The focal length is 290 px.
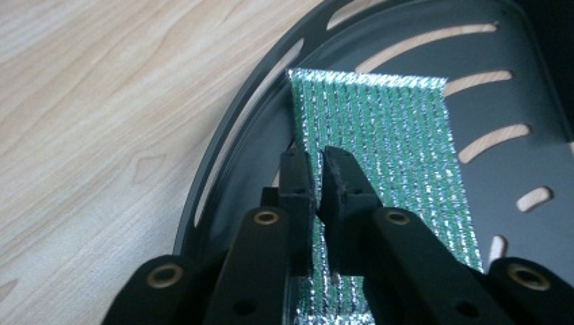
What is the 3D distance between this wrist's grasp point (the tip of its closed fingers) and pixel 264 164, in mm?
50

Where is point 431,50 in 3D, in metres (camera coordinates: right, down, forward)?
(0.097, -0.075, 0.196)

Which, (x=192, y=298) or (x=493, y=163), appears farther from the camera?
(x=493, y=163)

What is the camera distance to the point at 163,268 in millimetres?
60

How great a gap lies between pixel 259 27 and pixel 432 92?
0.381ft

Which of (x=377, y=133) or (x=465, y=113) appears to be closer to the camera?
(x=377, y=133)

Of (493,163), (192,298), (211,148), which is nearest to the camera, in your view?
(192,298)

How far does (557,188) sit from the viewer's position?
0.170 m

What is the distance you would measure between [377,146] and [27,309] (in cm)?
17.9

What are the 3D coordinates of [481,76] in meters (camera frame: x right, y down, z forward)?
(0.128, -0.057, 0.193)

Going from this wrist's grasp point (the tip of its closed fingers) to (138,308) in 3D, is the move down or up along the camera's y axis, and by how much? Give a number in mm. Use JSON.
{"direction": "down", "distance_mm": 18}

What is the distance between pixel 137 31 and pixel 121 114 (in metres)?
0.058

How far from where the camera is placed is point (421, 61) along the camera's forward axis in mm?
193

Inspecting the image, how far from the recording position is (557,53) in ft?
0.623

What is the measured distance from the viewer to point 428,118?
0.170m

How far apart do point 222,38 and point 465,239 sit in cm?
17.5

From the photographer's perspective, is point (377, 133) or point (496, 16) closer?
point (377, 133)

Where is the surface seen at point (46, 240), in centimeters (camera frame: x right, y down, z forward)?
(-11.3, 3.7, 13.7)

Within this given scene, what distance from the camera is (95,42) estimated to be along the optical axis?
175mm

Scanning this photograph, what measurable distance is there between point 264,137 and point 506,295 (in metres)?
0.127

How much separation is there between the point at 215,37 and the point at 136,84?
5.7 centimetres

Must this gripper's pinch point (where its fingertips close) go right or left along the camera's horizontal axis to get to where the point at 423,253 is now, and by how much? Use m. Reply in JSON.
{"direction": "right", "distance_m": 0.018}

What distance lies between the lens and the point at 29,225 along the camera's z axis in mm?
139

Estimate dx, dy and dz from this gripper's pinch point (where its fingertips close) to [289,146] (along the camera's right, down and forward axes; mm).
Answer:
(-9, -16, 50)

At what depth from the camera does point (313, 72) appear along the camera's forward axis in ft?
0.557

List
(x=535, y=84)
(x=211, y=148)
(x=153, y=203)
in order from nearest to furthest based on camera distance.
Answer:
(x=211, y=148)
(x=153, y=203)
(x=535, y=84)

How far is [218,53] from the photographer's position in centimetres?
18.1
